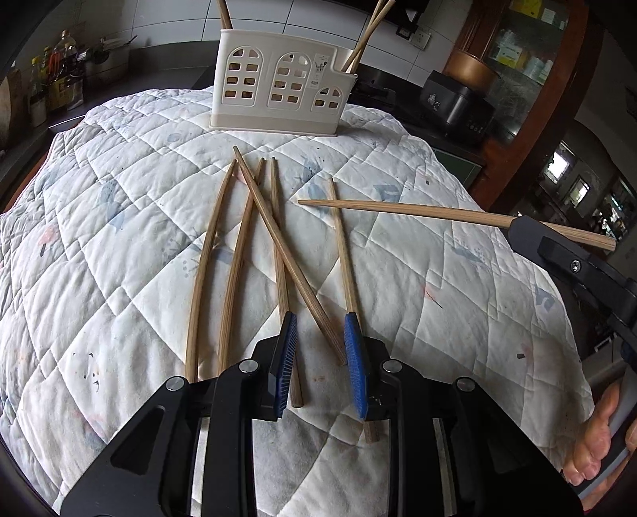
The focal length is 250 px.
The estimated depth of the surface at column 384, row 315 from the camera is 0.170m.
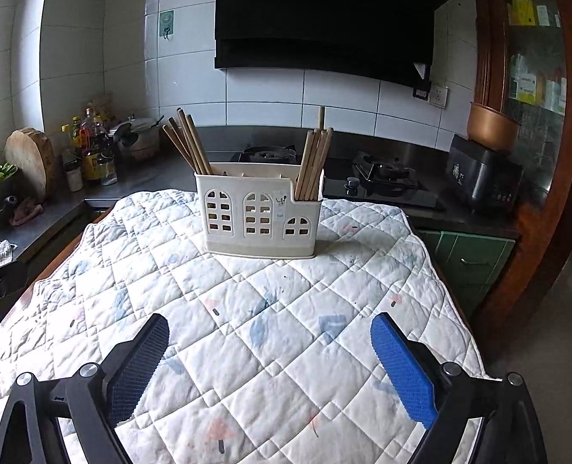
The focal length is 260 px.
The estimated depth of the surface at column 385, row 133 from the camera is 1.079m.
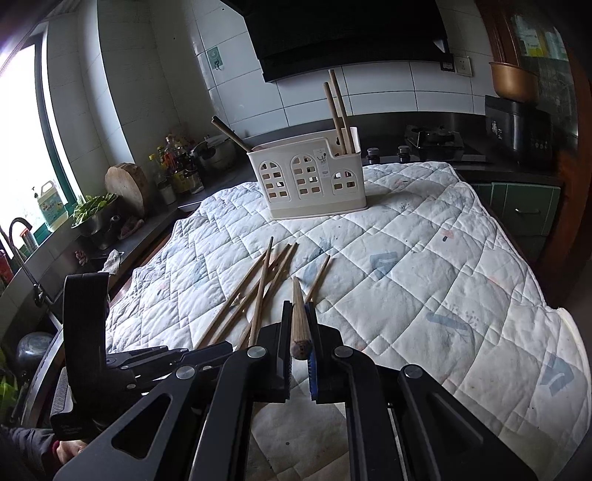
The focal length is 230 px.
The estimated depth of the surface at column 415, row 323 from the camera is 0.202m.
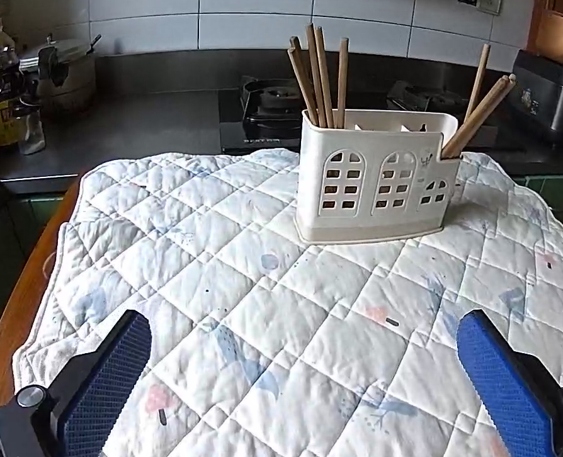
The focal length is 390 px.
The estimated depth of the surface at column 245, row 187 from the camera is 0.560m.
